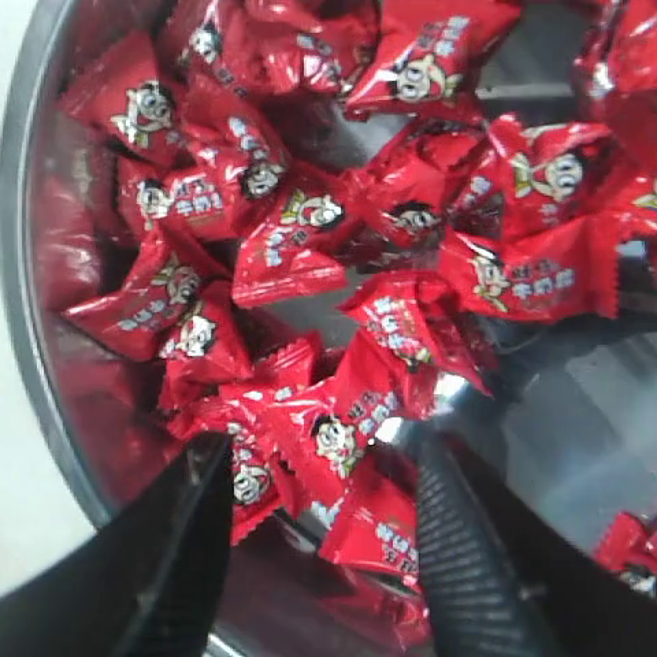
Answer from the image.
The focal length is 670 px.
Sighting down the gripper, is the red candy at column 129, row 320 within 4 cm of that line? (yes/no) No
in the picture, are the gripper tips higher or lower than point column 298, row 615 Higher
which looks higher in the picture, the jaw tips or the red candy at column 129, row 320 The red candy at column 129, row 320
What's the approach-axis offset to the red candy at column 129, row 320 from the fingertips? About 6.0 cm
